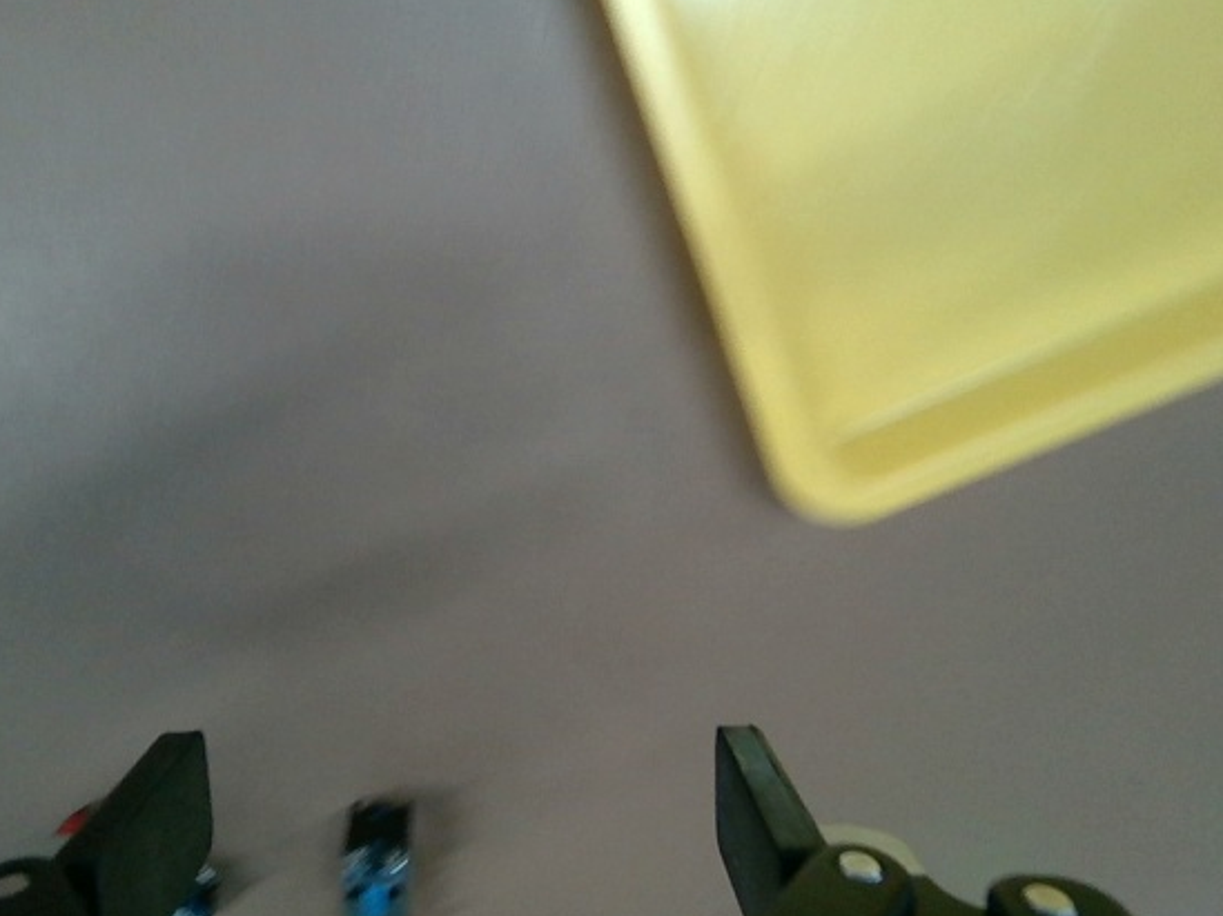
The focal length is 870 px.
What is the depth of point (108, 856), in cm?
11.3
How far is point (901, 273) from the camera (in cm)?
33.6
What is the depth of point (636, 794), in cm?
41.3
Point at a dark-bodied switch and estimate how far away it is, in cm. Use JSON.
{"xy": [375, 885], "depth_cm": 37.7}
